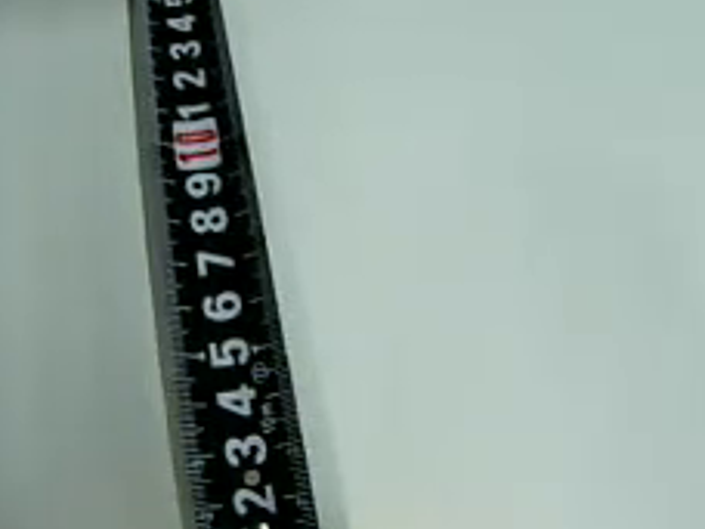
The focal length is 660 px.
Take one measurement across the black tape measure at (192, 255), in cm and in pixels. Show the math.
Actual size ≈ 2.3 cm
Endpoints: (153, 263), (263, 243)
Apparent size = √((263 − 153)² + (263 − 243)²) = 112 px
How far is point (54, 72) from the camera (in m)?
0.176
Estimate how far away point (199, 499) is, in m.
0.110
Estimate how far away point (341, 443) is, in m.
0.135
